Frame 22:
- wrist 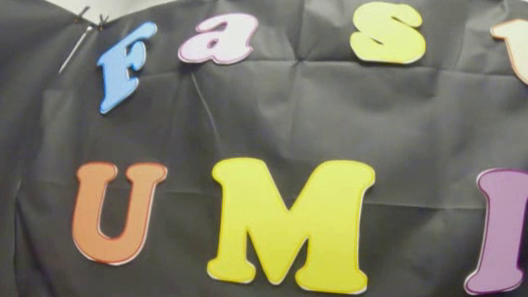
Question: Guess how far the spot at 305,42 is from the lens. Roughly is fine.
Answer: 827 millimeters

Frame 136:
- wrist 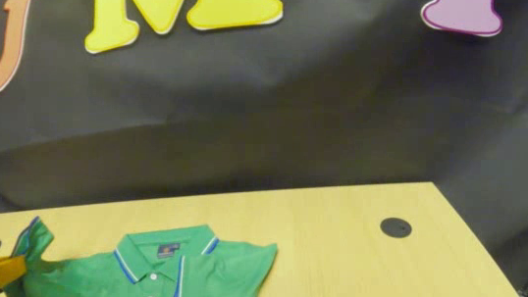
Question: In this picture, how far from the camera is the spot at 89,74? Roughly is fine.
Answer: 498 millimeters

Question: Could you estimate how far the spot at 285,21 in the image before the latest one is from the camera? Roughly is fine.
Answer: 887 millimeters

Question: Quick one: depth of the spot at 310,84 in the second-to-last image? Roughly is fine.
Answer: 769 millimeters

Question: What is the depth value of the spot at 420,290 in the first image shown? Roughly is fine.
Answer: 528 millimeters

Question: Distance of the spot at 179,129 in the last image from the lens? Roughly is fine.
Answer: 551 millimeters

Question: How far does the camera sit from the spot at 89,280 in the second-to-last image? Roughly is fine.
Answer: 682 millimeters

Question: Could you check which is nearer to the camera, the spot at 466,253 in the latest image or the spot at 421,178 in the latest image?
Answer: the spot at 466,253 in the latest image

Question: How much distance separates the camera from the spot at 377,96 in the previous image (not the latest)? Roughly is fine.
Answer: 713 millimeters

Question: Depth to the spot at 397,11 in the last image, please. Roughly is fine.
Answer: 436 millimeters

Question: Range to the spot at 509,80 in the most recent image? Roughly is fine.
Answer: 454 millimeters

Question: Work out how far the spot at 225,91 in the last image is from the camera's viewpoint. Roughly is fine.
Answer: 520 millimeters

